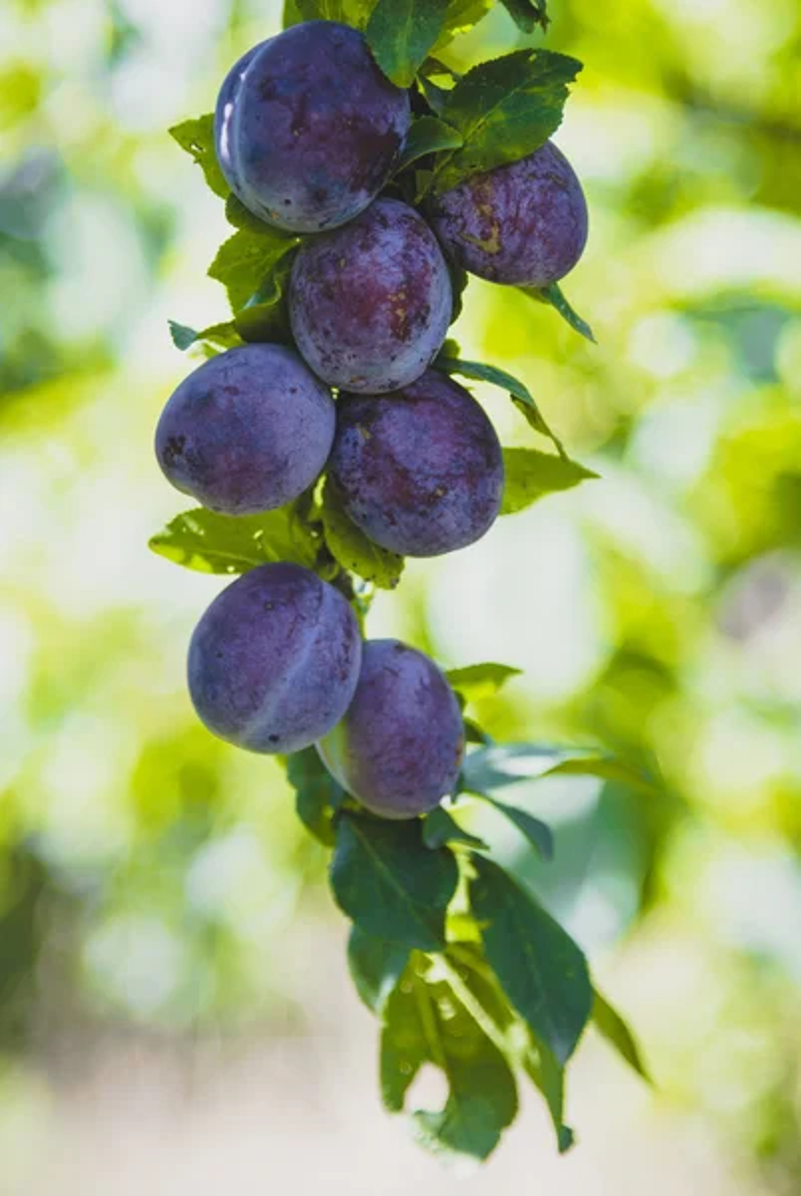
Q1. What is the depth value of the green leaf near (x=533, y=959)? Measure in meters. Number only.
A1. 0.53

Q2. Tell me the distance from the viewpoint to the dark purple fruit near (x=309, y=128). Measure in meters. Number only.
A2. 0.43

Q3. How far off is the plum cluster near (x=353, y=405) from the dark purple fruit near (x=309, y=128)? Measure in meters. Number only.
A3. 0.07

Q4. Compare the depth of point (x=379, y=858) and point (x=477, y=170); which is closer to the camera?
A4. point (x=477, y=170)

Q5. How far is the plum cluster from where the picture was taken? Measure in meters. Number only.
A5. 0.46

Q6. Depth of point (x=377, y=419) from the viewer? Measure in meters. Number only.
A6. 0.45

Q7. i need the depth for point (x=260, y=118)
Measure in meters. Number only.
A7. 0.43

